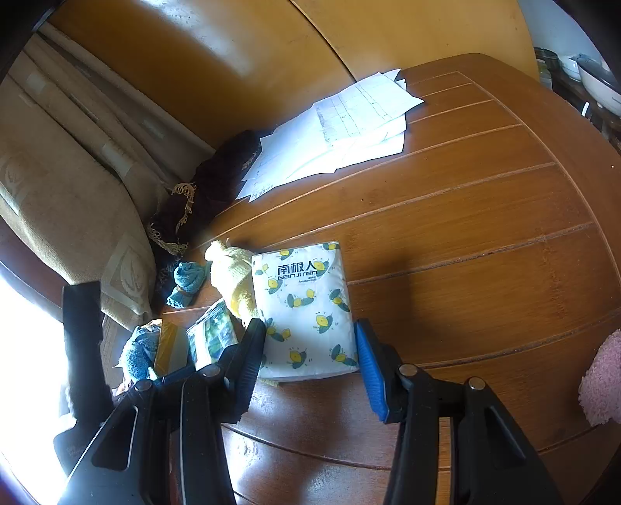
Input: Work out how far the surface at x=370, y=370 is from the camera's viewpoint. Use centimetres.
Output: 8.7 centimetres
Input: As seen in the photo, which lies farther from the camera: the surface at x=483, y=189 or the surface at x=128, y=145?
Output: The surface at x=128, y=145
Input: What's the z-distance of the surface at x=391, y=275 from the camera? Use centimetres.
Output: 16.1 centimetres
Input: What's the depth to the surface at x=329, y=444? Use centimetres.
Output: 12.0 centimetres
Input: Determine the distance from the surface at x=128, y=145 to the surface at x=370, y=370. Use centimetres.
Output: 57.3 centimetres
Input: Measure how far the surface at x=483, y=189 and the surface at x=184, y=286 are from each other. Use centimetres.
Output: 36.1 centimetres
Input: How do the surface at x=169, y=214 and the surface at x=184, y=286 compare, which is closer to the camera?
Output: The surface at x=184, y=286
